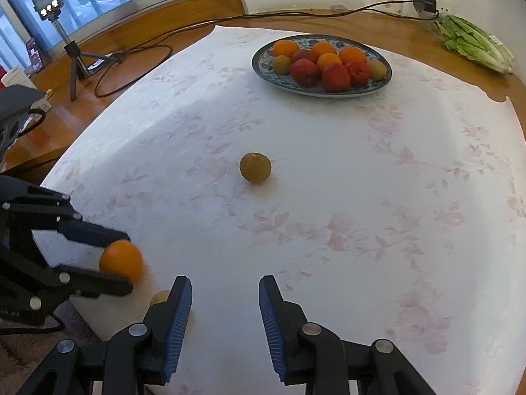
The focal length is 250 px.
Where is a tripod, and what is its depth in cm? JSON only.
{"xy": [80, 72], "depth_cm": 49.4}
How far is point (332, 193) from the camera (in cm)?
17.5
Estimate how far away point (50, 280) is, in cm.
11.6
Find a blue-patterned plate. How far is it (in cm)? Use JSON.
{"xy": [262, 61], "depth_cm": 27.1}
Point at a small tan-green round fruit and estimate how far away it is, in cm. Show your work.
Location: (256, 167)
Endpoints: (239, 168), (271, 168)
Span in the image = 271 - 239 = 32 px
Actual span ~ 2.4 cm
Depth = focal length * actual span / span in the image = 250 * 2.4 / 32 = 18.8 cm
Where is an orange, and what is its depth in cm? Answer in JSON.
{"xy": [120, 258], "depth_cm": 16.1}
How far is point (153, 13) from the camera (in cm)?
45.6
